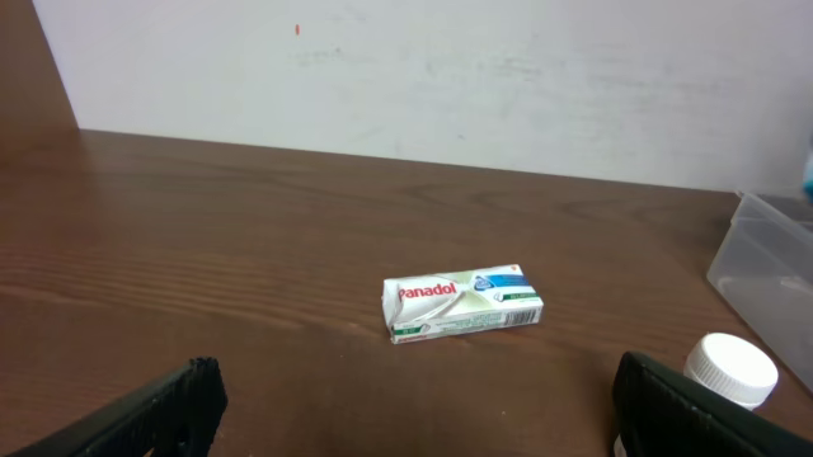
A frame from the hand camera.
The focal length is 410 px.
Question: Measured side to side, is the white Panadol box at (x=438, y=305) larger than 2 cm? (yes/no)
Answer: Yes

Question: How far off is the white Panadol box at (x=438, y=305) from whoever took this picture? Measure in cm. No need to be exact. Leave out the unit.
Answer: 32

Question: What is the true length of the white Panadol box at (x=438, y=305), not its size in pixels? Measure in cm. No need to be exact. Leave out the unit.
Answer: 12

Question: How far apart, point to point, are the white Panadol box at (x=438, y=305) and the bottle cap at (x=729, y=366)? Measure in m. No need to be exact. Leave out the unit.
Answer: 0.18

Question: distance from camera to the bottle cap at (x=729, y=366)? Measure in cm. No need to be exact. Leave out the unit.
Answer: 18

